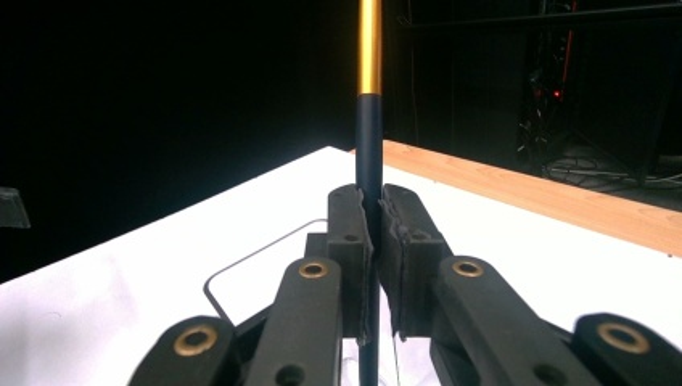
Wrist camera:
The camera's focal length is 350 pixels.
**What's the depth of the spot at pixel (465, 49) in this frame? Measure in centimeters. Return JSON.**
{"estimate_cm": 139.3}

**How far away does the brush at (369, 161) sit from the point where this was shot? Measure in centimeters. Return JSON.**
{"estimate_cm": 8.9}

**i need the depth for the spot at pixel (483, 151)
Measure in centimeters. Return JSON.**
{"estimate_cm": 154.7}

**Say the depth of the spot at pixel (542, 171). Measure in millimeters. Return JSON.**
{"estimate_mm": 1682}

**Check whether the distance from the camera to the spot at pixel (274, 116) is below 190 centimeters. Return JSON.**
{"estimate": true}

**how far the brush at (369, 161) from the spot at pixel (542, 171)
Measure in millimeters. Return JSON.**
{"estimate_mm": 1869}

